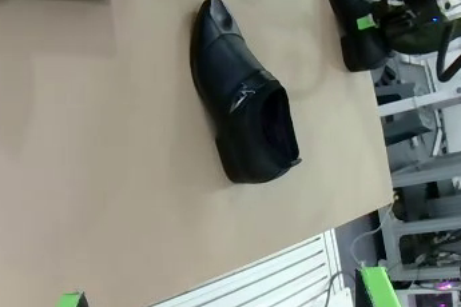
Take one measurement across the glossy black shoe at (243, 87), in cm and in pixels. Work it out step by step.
Actual size ~ 10.4 cm
Edges: (203, 101), (274, 77)
Apparent size = sqrt((274 - 203)**2 + (101 - 77)**2) = 75 px
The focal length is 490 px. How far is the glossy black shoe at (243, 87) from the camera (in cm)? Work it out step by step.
Distance from the camera = focal length * actual size / apparent size = 490 * 10.4 / 75 = 67.9 cm
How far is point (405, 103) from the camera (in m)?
2.613
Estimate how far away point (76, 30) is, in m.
0.539
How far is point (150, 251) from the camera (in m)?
0.566
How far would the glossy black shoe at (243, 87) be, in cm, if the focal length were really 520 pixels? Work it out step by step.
Distance from the camera = focal length * actual size / apparent size = 520 * 10.4 / 75 = 72.1 cm
